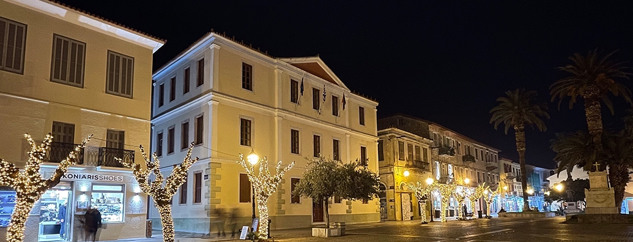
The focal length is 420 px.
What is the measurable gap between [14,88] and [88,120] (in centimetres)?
315

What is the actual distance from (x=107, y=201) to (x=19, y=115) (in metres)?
5.33

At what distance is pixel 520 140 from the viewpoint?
48790mm

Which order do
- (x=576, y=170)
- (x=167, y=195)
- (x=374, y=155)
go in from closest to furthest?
(x=167, y=195) → (x=374, y=155) → (x=576, y=170)

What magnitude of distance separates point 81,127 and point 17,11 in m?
5.52

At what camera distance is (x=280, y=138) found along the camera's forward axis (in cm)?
2980

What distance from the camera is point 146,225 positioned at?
70.5 ft

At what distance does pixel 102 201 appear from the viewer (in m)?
20.0

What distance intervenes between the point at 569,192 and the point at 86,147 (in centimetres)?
6996

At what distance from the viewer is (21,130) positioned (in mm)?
17665

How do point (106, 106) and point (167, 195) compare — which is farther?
point (106, 106)

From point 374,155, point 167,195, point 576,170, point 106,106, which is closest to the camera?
point 167,195

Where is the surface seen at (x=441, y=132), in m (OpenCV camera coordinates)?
(16.23, 1.55, 53.95)

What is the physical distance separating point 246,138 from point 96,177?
1002 cm

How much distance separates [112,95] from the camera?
21.1 meters

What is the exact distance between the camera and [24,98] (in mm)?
17974

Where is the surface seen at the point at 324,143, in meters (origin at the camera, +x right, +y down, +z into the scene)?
(0.66, 1.86, 33.91)

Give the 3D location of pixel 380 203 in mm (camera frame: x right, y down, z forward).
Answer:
(6612, 8506, 42631)

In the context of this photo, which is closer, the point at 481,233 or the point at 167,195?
the point at 167,195

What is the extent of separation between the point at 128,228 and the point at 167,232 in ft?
18.2

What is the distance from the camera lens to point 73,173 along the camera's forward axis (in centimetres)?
1903

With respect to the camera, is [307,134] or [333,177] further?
[307,134]

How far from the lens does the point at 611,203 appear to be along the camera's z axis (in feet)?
99.9
